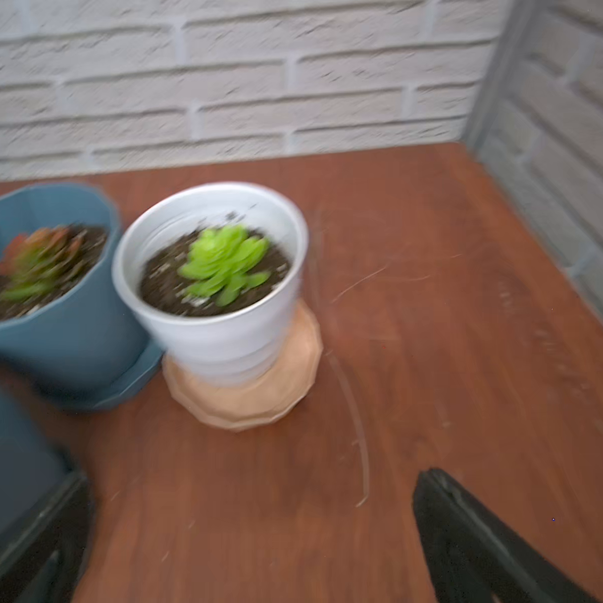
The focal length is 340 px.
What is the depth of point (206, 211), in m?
0.28
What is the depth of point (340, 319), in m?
0.34
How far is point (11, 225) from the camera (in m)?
0.28
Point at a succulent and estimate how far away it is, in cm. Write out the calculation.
Location: (227, 253)
Opposite edges: (189, 246), (261, 284)
Size in the image = √((261 - 189)² + (284 - 246)²) = 81 px
Physical size ≈ 5.9 cm
Depth = focal length × physical size / size in the image = 340 × 5.9 / 81 = 24.8 cm
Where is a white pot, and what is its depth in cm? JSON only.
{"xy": [227, 348], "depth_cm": 22.0}
